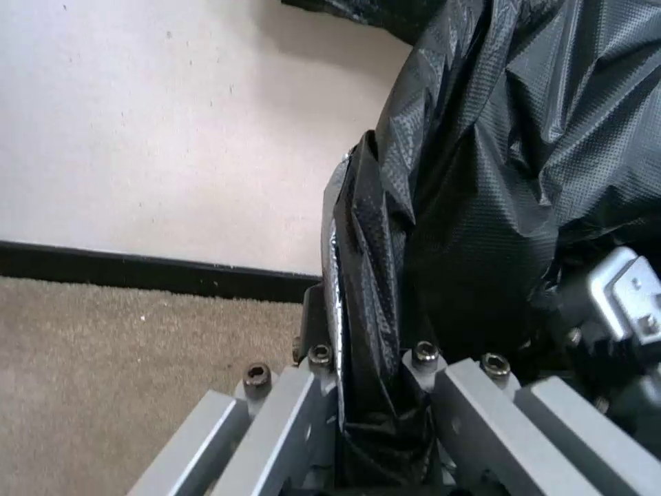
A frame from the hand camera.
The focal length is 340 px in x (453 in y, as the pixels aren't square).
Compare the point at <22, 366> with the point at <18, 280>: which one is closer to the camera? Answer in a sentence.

When the point at <22, 366> and the point at <18, 280> are compared by distance to the camera, the closer is the point at <22, 366>.

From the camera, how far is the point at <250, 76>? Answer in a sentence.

The estimated depth of the point at <250, 76> from the camera is 446 mm.

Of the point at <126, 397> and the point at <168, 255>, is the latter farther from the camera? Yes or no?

yes

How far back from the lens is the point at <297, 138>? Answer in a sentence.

The distance between the lens and the point at <297, 138> is 497 mm.

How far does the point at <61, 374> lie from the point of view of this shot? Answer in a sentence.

Relative to the camera, the point at <61, 374> sits at a depth of 461 mm.

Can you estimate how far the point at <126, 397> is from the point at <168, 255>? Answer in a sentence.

A string stretched from the point at <168, 255> to the point at <126, 397> would measure 177 mm.

